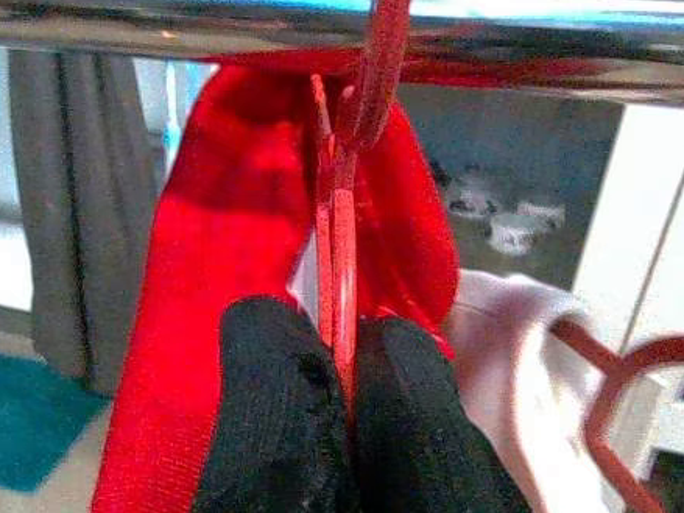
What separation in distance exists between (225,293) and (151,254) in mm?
27

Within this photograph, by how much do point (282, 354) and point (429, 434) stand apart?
0.018 m

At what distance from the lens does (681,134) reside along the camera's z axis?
1.887ft

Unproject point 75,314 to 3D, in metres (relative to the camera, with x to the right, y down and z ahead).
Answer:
(-0.500, 0.108, 1.141)

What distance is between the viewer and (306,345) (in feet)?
0.244

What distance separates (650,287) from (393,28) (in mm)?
624

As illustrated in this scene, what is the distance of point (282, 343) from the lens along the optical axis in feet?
0.242

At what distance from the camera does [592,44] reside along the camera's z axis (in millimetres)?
115

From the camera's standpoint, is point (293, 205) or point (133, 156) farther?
point (133, 156)

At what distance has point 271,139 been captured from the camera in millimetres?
163

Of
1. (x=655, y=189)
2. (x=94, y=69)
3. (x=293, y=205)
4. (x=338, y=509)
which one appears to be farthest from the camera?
(x=94, y=69)

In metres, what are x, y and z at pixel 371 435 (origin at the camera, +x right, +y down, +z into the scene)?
(0.003, 0.020, 0.071)

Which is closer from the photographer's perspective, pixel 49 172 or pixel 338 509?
pixel 338 509

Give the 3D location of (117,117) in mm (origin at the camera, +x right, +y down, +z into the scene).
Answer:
(-358, -221, 986)

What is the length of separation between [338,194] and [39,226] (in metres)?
1.100

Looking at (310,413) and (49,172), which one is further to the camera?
(49,172)

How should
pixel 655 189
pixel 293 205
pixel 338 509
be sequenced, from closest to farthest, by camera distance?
pixel 338 509
pixel 293 205
pixel 655 189

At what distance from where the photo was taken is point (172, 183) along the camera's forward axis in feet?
0.554

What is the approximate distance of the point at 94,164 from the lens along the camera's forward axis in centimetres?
101.2

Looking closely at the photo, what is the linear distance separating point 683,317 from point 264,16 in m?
0.612

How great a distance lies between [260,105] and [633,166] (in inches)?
20.34

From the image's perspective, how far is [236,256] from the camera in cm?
15.1

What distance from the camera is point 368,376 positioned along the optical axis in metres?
0.080
